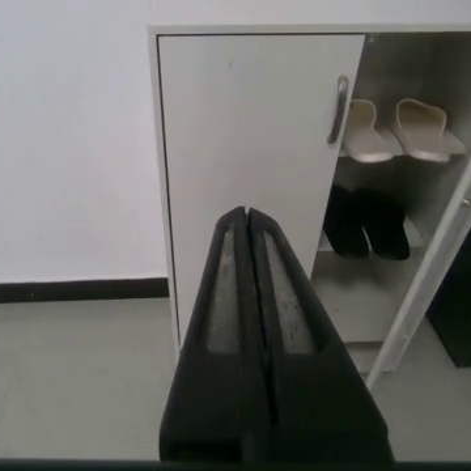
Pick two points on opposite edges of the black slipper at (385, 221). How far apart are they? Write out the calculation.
Actual span ~ 10.5 cm
Edges: (365, 231), (405, 213)
Span in pixels = sqrt((405 - 365)**2 + (231 - 213)**2) = 44 px
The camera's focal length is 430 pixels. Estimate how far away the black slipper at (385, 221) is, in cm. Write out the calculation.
Distance = focal length * actual span / span in pixels = 430 * 10.5 / 44 = 102.6 cm
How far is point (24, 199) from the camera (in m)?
1.069
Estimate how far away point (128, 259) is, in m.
1.225
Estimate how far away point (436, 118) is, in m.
0.802
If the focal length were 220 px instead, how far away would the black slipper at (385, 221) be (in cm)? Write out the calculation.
Distance = focal length * actual span / span in pixels = 220 * 10.5 / 44 = 52.5 cm
